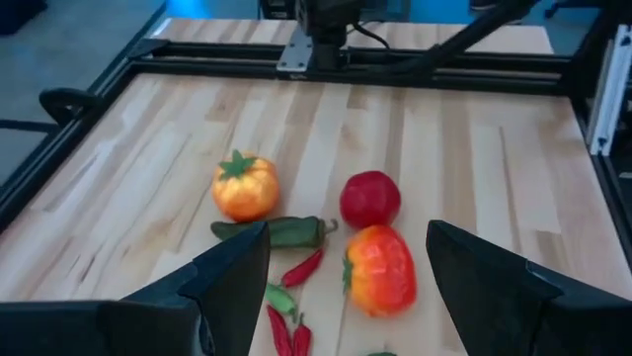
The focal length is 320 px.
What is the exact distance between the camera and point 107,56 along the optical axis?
7.656ft

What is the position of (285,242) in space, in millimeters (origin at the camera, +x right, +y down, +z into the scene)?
(-35, 65, 339)

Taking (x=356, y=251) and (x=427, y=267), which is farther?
(x=427, y=267)

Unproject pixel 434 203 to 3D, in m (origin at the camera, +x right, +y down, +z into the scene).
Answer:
(0.137, 0.026, 0.380)

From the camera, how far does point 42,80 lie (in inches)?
87.68

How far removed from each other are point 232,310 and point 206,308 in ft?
0.046

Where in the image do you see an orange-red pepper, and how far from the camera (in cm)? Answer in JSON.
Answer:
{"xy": [380, 269], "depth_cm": 26.9}

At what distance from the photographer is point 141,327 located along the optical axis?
43mm

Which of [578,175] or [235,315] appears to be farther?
[578,175]

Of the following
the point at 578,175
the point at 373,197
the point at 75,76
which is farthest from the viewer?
the point at 75,76

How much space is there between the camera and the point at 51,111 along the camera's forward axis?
535mm

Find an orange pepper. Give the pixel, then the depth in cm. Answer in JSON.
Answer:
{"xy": [245, 186], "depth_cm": 34.5}

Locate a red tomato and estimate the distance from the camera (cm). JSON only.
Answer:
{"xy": [370, 199], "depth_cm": 33.0}

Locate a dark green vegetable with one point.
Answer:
(275, 230)

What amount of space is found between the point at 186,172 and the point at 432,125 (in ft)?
1.158

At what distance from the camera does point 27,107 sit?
2060 mm

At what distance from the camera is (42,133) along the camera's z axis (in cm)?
188.5

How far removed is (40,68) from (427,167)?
9.853 feet

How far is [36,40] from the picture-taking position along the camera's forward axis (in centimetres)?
259.3

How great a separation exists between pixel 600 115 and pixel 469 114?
0.149 metres

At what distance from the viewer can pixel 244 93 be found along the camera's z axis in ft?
1.753
